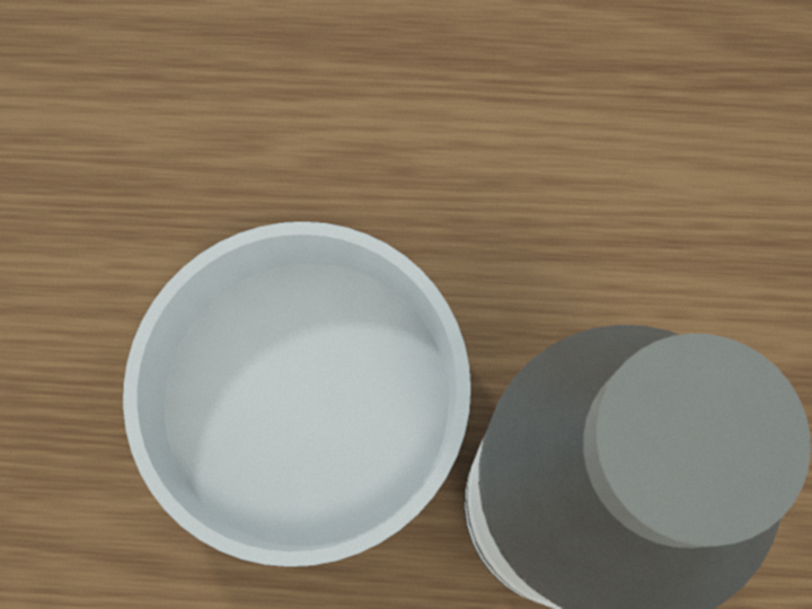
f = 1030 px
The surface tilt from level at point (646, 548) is 65 degrees.
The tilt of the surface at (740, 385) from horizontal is 0 degrees.
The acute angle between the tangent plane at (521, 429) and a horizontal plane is 66 degrees.
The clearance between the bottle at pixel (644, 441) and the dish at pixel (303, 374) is 0.5cm.
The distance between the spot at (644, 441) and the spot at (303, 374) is 18.3cm.
